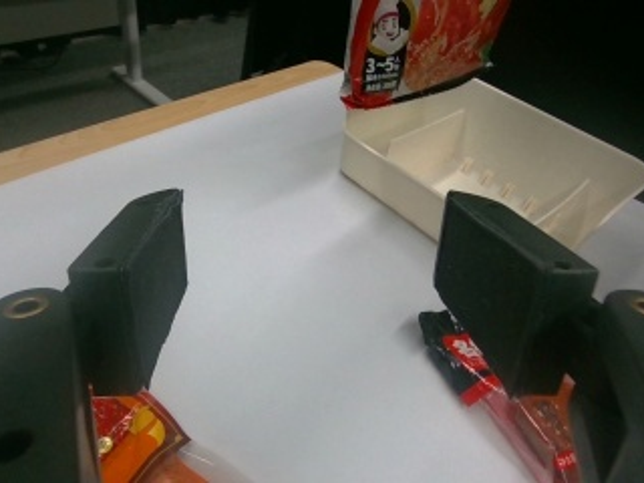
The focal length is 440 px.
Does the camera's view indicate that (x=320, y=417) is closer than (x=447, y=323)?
Yes

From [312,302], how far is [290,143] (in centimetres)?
21.7

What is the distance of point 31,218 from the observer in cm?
32.6

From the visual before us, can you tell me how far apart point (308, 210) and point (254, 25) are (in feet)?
4.144

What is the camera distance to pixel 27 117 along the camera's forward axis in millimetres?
1507

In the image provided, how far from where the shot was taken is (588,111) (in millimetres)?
894

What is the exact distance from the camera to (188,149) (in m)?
0.433

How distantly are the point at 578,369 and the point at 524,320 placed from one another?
11 mm

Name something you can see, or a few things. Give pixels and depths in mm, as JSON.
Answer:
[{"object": "orange packet", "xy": [129, 433], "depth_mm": 222}, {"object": "tray", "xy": [604, 172], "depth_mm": 399}]

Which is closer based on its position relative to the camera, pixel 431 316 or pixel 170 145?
pixel 431 316

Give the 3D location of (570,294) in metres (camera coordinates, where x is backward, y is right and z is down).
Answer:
(-0.077, 0.042, 0.009)

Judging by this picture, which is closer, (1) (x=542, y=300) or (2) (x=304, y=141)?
(1) (x=542, y=300)

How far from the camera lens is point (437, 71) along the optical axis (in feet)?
1.260

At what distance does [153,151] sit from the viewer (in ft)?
1.372

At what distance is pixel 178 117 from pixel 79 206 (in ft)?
0.632

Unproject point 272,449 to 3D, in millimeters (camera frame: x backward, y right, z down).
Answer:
(-244, -28, 117)

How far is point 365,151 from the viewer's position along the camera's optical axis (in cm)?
40.4

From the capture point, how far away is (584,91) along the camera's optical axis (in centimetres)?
88.6
